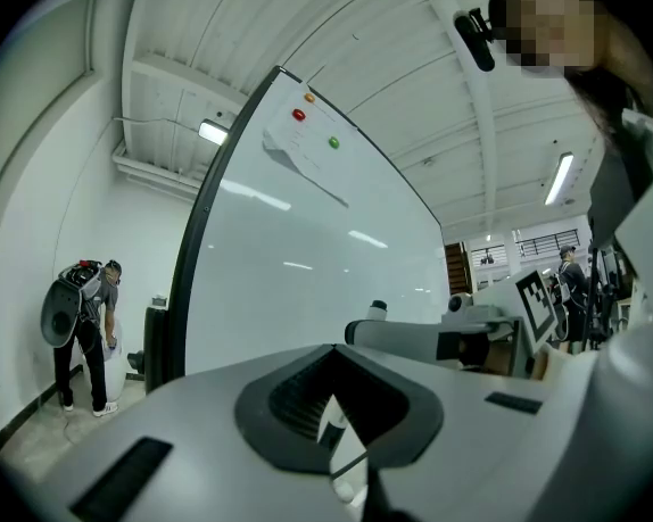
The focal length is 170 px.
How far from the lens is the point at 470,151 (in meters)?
1.476

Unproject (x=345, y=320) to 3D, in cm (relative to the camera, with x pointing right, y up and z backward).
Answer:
(3.2, -10.3, -28.7)

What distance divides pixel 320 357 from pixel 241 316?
13.1 cm

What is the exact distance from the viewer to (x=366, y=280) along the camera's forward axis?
0.348 metres

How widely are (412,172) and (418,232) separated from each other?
192.4cm

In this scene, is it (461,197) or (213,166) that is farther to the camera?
(461,197)

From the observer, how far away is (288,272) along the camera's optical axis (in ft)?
0.760

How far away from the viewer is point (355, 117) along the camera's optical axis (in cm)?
142.1

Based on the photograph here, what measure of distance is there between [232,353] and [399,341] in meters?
0.172

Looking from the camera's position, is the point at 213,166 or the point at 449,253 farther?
the point at 449,253

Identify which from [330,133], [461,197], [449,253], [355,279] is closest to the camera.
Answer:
[355,279]

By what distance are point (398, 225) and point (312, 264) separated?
14.60 inches

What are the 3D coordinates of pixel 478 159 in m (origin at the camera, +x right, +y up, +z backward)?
(1.900, 1.298, -1.537)

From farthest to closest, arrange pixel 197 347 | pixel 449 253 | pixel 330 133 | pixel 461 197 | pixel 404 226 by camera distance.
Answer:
1. pixel 449 253
2. pixel 461 197
3. pixel 404 226
4. pixel 330 133
5. pixel 197 347

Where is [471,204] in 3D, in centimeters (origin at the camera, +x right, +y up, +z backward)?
(250.0, 100.3, -234.9)

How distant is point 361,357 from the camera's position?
0.282 feet

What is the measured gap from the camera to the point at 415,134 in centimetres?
148.6

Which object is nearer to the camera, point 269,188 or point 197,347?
point 197,347

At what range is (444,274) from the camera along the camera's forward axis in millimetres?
845

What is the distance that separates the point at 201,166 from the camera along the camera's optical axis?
6.136 ft

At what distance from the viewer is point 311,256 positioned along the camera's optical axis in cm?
26.2

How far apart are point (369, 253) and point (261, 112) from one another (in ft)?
1.141
